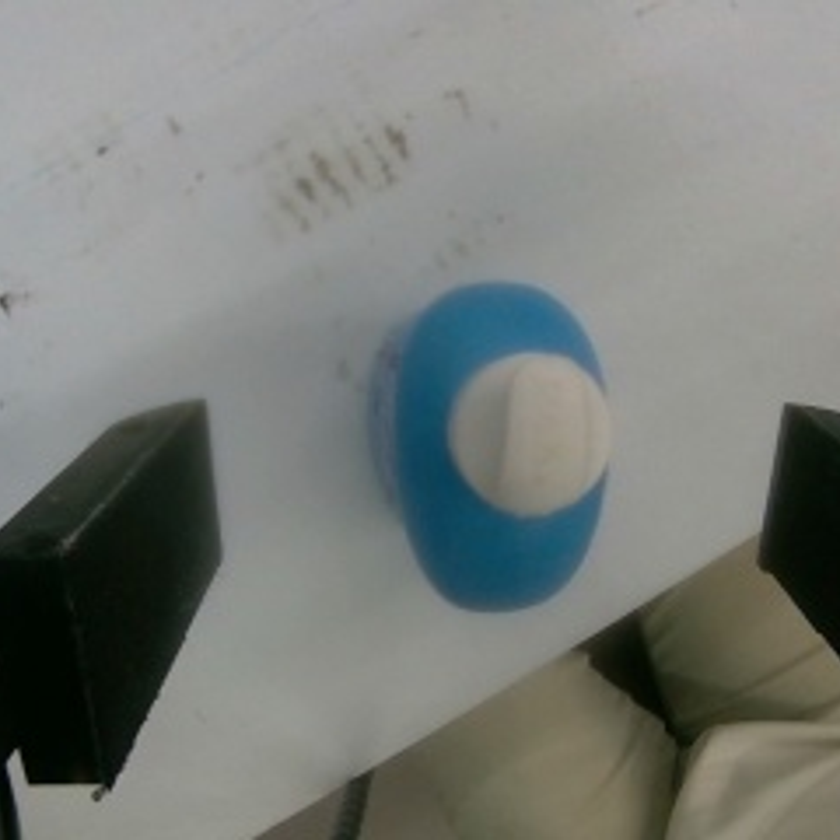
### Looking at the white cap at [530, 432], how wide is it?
About 0.032 m across.

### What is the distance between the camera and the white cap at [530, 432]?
Looks like 0.144 m.

